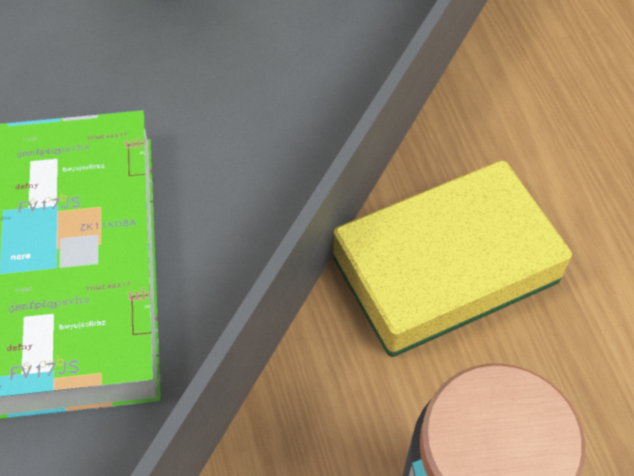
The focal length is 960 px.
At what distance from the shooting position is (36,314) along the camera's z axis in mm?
505

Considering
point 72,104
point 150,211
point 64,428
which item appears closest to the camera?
point 64,428

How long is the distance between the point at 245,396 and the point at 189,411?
0.083 meters

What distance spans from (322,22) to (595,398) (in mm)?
309

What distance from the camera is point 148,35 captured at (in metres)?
0.649

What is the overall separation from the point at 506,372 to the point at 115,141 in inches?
11.54

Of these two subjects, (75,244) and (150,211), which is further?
(150,211)

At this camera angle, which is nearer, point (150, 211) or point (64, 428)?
point (64, 428)

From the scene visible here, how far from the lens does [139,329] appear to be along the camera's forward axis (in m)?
0.500

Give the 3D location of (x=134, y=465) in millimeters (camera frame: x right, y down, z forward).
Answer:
(-94, 117, 492)

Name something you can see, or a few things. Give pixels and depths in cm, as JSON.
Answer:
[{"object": "book", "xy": [40, 271], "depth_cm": 51.8}, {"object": "sponge", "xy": [448, 257], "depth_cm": 52.4}]

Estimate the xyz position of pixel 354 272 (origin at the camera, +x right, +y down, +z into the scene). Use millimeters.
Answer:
(20, 19, 526)

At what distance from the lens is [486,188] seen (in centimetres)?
54.8

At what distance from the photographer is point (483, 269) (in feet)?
1.707

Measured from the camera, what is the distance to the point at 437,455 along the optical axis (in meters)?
0.355

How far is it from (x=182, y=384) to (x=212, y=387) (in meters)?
0.071

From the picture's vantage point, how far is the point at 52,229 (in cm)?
53.3

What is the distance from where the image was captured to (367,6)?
66.3 centimetres
